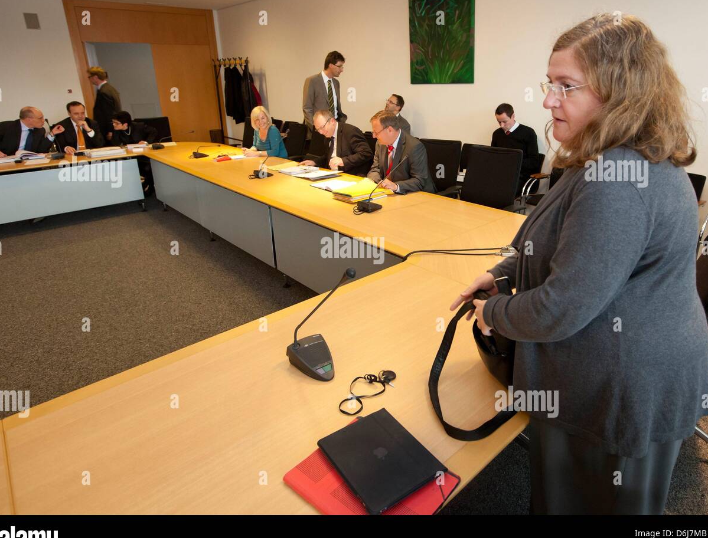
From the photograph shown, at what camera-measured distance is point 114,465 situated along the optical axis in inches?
39.6

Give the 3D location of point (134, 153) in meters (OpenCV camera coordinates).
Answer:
(-2.71, -1.43, 5.65)

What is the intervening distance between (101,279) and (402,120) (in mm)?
3572

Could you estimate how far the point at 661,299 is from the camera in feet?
2.91

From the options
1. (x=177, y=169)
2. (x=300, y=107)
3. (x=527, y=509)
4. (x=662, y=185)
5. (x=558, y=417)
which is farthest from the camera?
(x=300, y=107)

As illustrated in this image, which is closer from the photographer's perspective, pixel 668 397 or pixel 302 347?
pixel 668 397

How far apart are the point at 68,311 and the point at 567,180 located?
3.50m

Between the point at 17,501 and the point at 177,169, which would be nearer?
the point at 17,501

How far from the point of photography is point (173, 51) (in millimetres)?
8261

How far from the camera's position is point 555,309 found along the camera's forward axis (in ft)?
2.85

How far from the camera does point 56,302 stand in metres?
3.45

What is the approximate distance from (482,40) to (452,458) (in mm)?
4837

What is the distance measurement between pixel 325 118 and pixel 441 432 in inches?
146

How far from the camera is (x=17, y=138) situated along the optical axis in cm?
541

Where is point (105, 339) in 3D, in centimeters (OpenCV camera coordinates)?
(-160, 46, 293)

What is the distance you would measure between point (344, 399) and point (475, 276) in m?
0.91

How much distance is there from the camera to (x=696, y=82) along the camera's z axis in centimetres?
355

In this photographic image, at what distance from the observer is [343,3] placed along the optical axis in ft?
20.6

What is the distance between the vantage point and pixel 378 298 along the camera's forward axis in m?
1.74

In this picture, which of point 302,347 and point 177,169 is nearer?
point 302,347

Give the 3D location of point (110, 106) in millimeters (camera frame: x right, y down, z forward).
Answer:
(-3399, -2271, 6396)

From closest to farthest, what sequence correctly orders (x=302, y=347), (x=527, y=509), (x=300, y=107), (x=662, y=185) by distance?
(x=662, y=185)
(x=302, y=347)
(x=527, y=509)
(x=300, y=107)

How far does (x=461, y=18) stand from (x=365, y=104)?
1.83m
